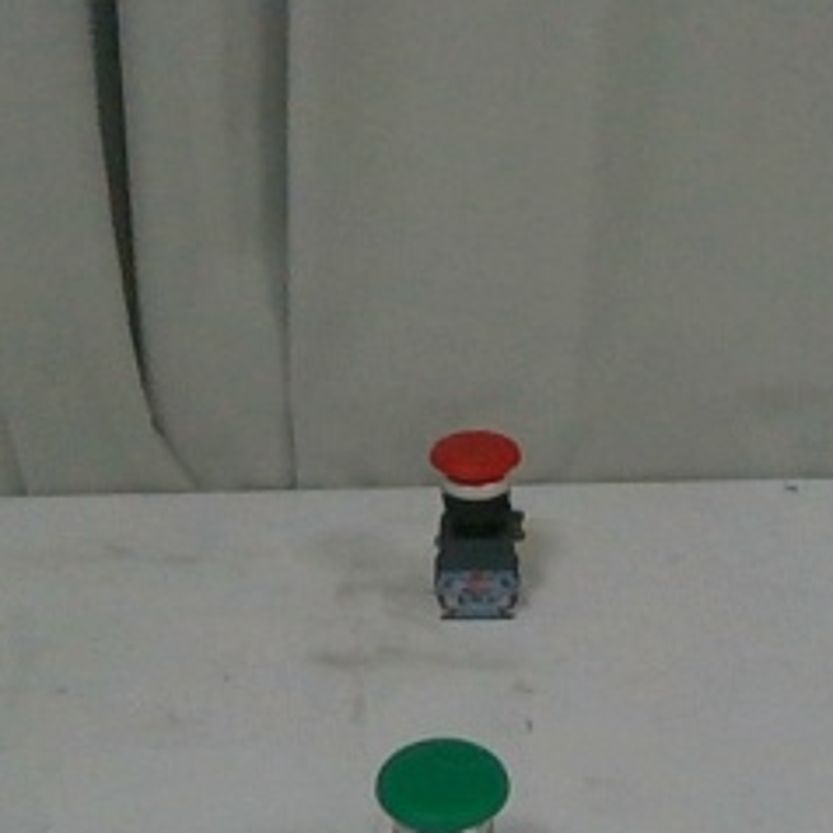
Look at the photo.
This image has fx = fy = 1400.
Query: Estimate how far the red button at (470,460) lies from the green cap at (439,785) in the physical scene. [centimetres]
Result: 21.0 centimeters
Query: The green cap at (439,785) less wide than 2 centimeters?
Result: no
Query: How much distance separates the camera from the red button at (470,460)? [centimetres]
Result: 57.6 centimeters
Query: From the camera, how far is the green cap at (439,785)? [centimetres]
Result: 39.6 centimeters
